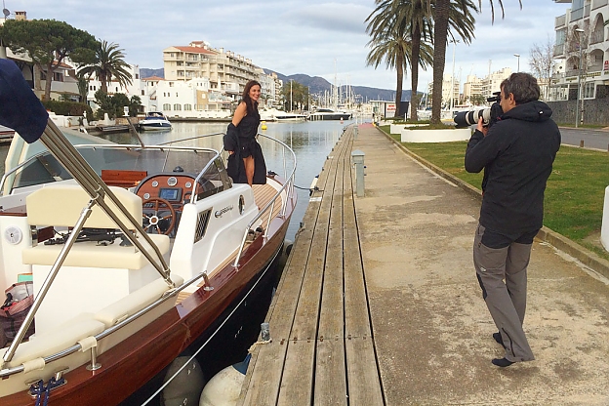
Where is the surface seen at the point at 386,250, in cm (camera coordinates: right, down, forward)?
(99, 57, 607)

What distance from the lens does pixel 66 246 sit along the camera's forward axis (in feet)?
8.10

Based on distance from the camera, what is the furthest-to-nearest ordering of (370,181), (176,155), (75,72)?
(75,72) > (370,181) > (176,155)

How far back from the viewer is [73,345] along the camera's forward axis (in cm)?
247

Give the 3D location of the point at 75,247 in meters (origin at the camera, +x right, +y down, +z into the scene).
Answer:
(-1.50, 0.29, 3.31)

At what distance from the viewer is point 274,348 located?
3.64 metres

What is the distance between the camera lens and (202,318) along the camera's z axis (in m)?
3.69

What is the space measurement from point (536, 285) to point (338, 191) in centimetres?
660

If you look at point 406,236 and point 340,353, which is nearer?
point 340,353

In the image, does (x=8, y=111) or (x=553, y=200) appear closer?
(x=8, y=111)

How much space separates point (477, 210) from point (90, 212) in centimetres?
652

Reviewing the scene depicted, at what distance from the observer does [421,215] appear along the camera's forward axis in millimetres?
7840

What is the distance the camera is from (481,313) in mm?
4059

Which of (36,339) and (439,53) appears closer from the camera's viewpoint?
(36,339)

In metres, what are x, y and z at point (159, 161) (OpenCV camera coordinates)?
(-1.72, -0.49, 5.99)

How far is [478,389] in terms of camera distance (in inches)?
118

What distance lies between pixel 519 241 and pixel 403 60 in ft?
124

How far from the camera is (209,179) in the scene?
479cm

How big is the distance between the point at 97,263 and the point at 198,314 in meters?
0.80

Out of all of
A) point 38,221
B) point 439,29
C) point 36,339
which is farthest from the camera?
point 439,29

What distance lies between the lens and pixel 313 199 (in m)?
10.1

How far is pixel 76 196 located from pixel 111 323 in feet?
2.70

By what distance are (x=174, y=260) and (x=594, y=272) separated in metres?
3.87
